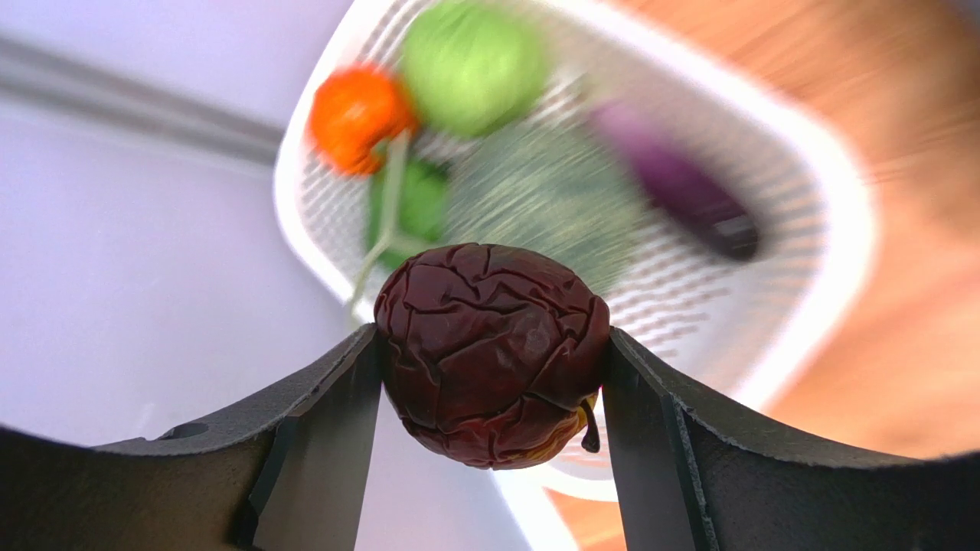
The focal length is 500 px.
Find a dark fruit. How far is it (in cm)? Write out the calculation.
Position in the image: (492, 333)
Opposite edges: (491, 244), (491, 468)
Apparent span = 468 - 244 = 224 px
Actual span: about 5.7 cm
Depth = focal length * actual span / apparent span = 500 * 5.7 / 224 = 12.7 cm
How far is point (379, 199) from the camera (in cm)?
35.6
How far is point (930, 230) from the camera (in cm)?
28.9
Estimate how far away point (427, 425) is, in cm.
12.0
